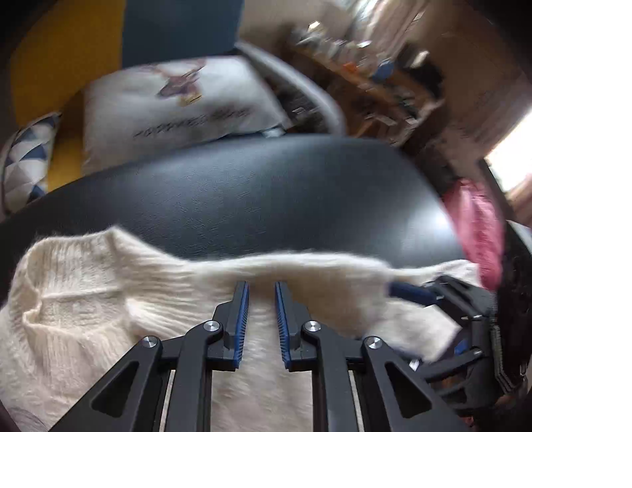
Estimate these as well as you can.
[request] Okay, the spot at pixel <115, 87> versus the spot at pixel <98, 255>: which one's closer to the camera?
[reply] spot at pixel <98, 255>
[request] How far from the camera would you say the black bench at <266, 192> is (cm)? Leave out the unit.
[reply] 21.8
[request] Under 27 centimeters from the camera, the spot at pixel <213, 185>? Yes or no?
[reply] yes
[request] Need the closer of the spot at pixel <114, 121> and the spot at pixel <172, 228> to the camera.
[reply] spot at pixel <172, 228>
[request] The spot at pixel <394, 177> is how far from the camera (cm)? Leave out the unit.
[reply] 37.1
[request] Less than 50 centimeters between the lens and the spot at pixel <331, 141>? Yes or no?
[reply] yes
